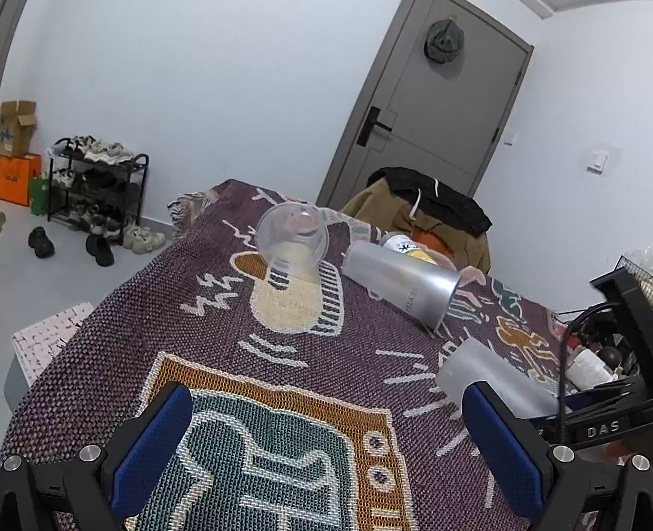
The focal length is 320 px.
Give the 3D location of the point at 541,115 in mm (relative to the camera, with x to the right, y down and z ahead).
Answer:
(1167, -841, 1349)

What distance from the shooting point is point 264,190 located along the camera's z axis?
56.1cm

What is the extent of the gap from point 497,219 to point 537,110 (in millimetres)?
701

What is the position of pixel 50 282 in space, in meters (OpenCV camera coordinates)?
(-1.283, 0.053, 1.104)

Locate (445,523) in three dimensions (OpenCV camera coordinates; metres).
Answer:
(0.082, 0.171, 0.156)

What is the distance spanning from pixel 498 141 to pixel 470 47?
2.010 feet

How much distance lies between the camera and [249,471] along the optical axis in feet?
0.507

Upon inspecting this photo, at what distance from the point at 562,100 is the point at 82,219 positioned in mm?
2720

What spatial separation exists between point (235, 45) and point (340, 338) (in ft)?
5.714

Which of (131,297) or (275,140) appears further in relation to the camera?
(275,140)

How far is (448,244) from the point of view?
1185mm

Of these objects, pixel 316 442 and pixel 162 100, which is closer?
pixel 316 442

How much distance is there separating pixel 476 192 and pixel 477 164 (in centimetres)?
17.5

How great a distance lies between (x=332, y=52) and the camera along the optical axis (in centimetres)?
147.8

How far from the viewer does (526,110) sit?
1479 mm

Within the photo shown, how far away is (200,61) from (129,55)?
472 millimetres

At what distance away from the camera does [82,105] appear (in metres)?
1.400

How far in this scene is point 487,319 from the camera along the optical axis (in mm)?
530

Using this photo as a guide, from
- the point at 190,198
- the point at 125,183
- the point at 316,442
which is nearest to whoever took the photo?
the point at 316,442

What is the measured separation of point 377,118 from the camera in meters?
1.653

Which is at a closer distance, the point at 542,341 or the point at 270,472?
the point at 270,472

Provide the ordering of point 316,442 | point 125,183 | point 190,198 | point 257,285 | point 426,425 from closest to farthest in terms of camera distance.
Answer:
point 316,442 < point 426,425 < point 257,285 < point 190,198 < point 125,183

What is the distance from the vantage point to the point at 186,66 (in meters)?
1.421
